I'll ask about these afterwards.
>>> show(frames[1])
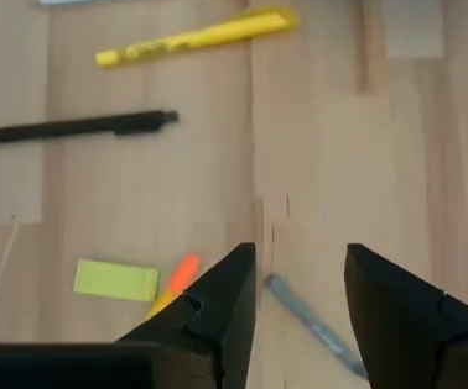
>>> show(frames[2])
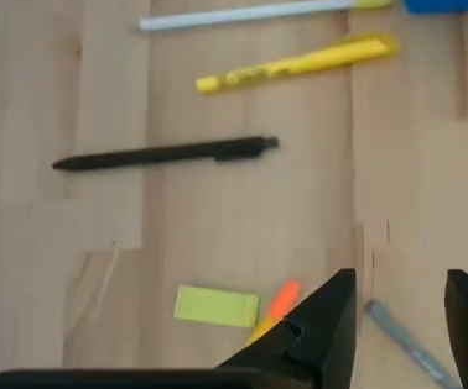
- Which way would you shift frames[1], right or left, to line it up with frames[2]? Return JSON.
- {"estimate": "right"}
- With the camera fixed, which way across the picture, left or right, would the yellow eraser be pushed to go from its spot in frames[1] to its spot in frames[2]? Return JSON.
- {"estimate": "right"}
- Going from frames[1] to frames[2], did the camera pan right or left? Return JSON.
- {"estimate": "left"}
